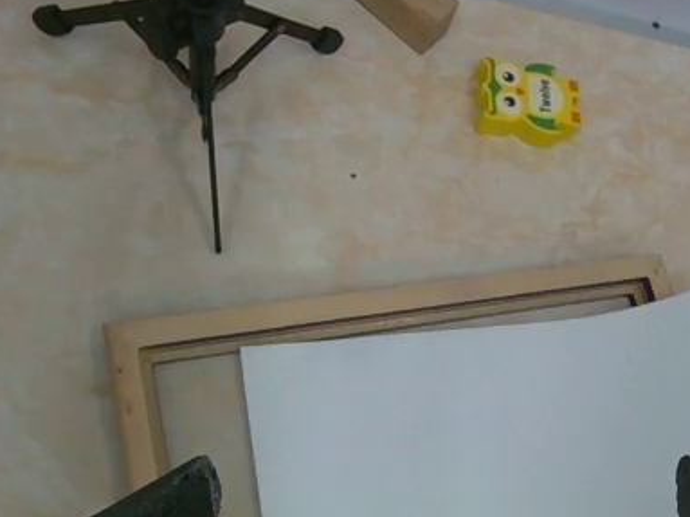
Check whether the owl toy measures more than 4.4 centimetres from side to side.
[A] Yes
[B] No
A
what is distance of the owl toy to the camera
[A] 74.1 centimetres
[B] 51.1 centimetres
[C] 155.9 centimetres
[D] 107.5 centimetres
B
